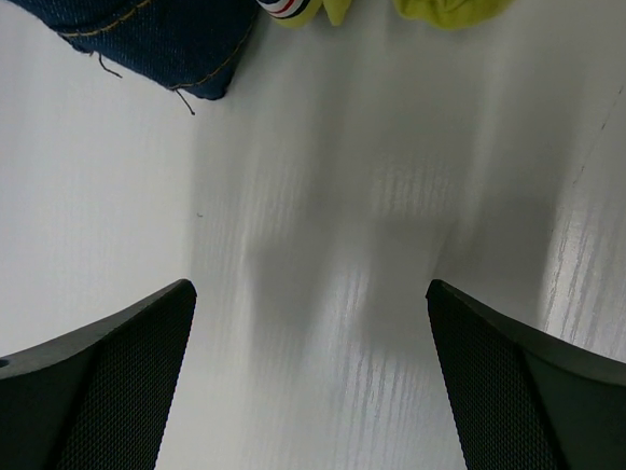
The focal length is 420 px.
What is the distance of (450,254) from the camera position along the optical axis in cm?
15.1

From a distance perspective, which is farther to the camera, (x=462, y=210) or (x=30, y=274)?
(x=30, y=274)

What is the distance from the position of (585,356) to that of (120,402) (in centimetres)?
9.9

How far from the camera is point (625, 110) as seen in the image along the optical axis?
128mm

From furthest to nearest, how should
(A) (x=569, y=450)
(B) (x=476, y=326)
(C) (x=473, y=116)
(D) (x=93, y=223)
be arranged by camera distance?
(D) (x=93, y=223) → (C) (x=473, y=116) → (B) (x=476, y=326) → (A) (x=569, y=450)

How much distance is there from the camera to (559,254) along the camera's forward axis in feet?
0.45

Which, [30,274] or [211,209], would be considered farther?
[30,274]

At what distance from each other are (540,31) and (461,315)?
9.5cm

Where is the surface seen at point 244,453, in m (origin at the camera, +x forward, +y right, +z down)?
(0.191, -0.032, 0.100)

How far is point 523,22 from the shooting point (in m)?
0.14

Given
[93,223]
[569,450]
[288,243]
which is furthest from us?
[93,223]

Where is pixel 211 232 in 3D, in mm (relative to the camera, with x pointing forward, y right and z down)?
(185, -44, -1)

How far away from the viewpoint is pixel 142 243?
199mm

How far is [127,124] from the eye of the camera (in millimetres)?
196

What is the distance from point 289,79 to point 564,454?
14.7 centimetres

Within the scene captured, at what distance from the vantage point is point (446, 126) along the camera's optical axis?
14.7 centimetres

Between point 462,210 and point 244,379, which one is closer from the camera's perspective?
point 462,210

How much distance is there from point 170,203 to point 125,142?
3.7cm

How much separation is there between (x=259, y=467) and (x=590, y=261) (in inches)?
6.28

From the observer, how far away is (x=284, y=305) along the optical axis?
17.6cm

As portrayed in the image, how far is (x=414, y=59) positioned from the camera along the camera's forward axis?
0.15 m

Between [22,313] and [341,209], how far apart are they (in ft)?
0.64

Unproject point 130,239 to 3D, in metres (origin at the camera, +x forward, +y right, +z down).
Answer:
(0.202, -0.087, 0.002)
